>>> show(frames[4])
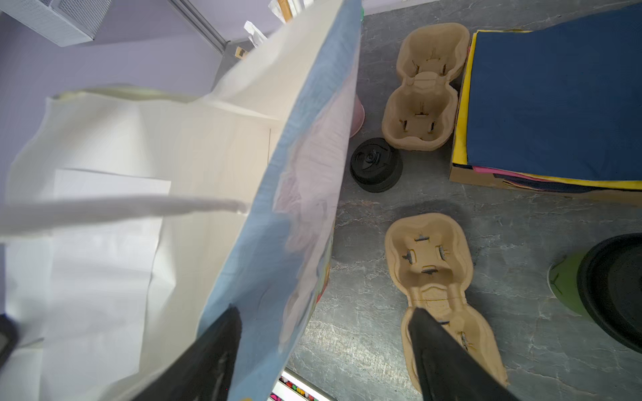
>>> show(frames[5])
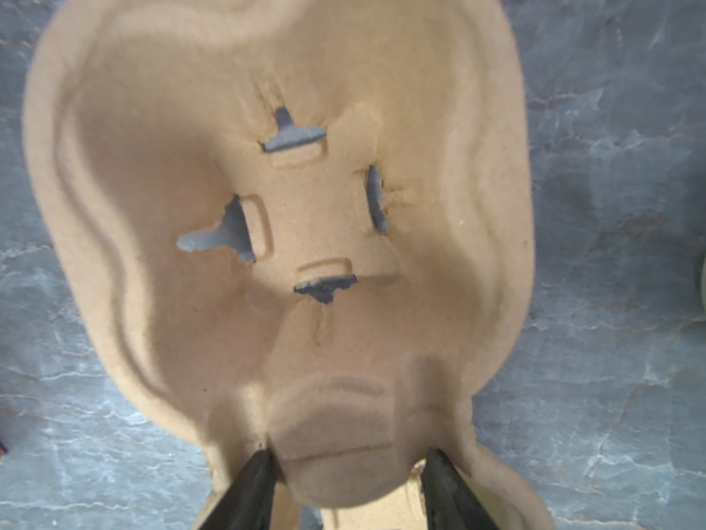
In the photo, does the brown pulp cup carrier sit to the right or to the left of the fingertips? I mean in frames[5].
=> Left
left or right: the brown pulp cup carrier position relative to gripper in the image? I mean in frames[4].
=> Right
